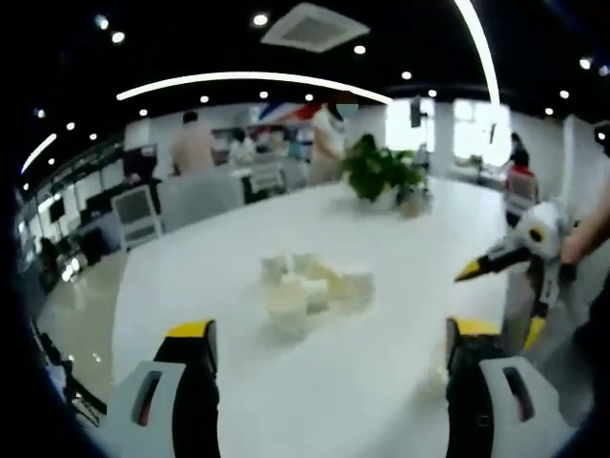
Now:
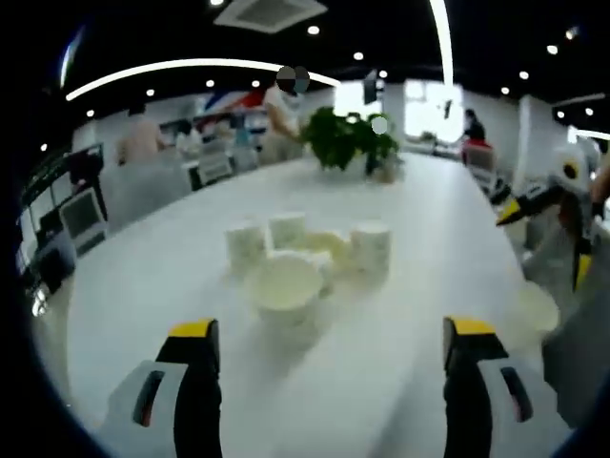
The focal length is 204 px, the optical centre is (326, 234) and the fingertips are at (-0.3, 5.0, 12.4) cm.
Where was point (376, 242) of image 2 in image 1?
[355, 282]
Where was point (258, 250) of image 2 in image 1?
[281, 271]
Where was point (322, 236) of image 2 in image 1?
[325, 269]
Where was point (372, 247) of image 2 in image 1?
[354, 285]
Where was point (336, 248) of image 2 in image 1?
[332, 280]
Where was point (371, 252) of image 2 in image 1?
[354, 288]
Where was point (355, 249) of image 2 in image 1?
[344, 283]
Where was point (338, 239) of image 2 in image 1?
[334, 274]
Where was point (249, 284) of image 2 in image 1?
[264, 296]
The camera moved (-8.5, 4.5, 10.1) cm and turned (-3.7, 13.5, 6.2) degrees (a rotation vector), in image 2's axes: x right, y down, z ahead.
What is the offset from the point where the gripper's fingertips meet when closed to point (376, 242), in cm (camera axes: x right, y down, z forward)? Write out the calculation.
Same point in image 1: (355, 282)
Lens distortion: small
Corrected for the turn = (355, 282) rotated by (3.7, -13.5, -6.2) degrees = (311, 267)
Disparity in x = 311 - 376 = -65 px
Pixels from centre = 311 - 326 = -15 px
Depth = (focal length * move right - pixels from centre * move ahead) / disparity = (204 * (-8.5) - (-15) * 10.1) / (-65) = (-1734 - (-151.5)) / (-65) = -1582.5 / (-65) = 24.3 cm
Right of the camera = (x - centre x) * depth / focal length = (376 - 326) * 24.3 / 204 = 6.0 cm
Down from the camera = (y - centre y) * depth / focal length = (242 - 234) * 24.3 / 204 = 1.0 cm
Offset = (right, down, depth) - fingertips = (6.0, 1.0, 24.3) - (-0.3, 5.0, 12.4) = (6.3, -4.0, 11.9) cm
Between the fingers? no
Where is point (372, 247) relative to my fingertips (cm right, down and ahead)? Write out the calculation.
Same point in image 1: (354, 285)
Lens distortion: small
Corrected for the turn = (354, 285) rotated by (3.7, -13.5, -6.2) degrees = (310, 270)
Disparity in x = 310 - 372 = -62 px
Pixels from centre = 310 - 326 = -16 px
Depth = (focal length * move right - pixels from centre * move ahead) / disparity = (204 * (-8.5) - (-16) * 10.1) / (-62) = (-1734 - (-161.6)) / (-62) = -1572.4 / (-62) = 25.4 cm
Right of the camera = (x - centre x) * depth / focal length = (372 - 326) * 25.4 / 204 = 5.7 cm
Down from the camera = (y - centre y) * depth / focal length = (247 - 234) * 25.4 / 204 = 1.6 cm
Offset = (right, down, depth) - fingertips = (5.7, 1.6, 25.4) - (-0.3, 5.0, 12.4) = (6.0, -3.4, 13.0) cm
Between the fingers? no
